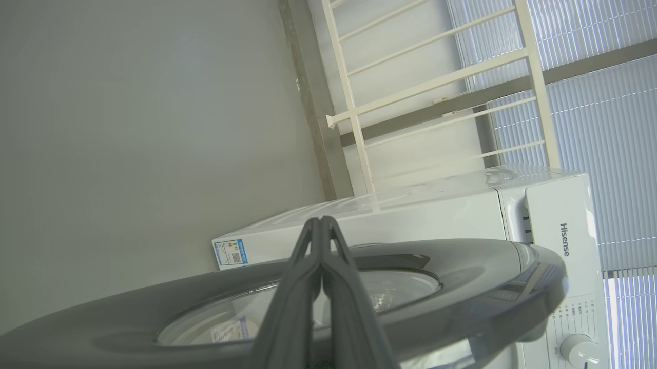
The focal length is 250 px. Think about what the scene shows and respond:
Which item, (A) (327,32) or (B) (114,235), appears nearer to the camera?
(B) (114,235)

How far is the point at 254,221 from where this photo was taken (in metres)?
0.793

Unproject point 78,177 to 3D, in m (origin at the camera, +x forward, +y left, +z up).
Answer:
(0.430, 0.444, 0.003)

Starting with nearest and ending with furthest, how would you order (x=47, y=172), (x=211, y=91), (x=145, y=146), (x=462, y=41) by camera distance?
(x=47, y=172), (x=145, y=146), (x=211, y=91), (x=462, y=41)

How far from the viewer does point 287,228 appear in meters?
0.530

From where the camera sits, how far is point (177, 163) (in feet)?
1.988

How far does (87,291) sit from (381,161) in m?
1.092

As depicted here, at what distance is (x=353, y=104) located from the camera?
115.5 cm

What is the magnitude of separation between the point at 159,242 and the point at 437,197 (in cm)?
57.5

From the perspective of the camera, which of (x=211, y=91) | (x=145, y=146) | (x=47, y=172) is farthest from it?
(x=211, y=91)

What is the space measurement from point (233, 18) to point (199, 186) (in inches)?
24.97

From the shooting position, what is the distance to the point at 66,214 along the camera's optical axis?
0.407 metres

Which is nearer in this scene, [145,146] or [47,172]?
[47,172]

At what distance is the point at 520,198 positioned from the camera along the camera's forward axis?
0.350m

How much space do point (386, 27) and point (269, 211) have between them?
889 mm

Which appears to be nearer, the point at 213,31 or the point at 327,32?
the point at 213,31

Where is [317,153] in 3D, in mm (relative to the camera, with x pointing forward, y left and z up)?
(1226, 48, 121)

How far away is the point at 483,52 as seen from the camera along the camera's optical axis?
93.8 cm

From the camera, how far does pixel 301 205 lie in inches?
41.18

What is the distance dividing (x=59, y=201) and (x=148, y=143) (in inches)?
7.77

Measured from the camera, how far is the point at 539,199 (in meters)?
0.334

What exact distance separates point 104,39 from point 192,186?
0.361 meters

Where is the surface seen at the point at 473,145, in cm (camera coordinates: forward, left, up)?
(105.7, -62.0, 14.1)
